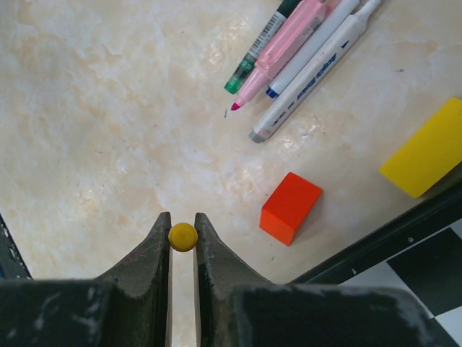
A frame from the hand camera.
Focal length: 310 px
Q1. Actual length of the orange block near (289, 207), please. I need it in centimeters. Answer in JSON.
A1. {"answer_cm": 4.6}

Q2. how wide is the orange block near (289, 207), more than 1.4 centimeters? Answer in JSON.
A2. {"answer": true}

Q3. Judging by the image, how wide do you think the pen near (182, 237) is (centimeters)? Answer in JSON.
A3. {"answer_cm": 1.0}

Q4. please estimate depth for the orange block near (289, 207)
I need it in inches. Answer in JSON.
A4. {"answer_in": 7.9}

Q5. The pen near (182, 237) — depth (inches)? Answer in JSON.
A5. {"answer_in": 4.3}

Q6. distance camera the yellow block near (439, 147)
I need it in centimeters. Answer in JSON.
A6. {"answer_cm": 15.9}

